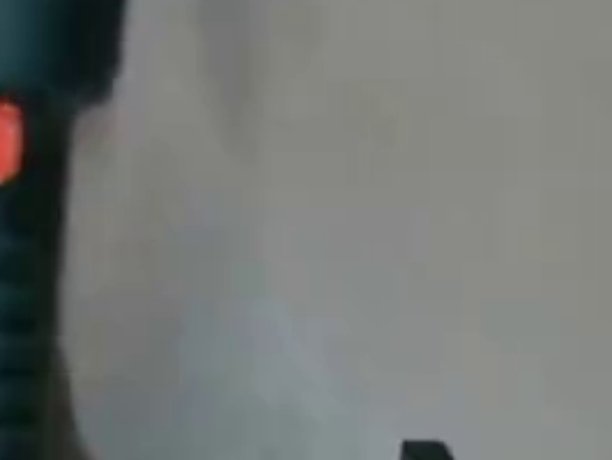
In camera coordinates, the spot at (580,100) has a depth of 23.9 centimetres.
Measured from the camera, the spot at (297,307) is 23.9 centimetres away.
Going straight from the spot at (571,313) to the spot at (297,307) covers 7.6 centimetres.
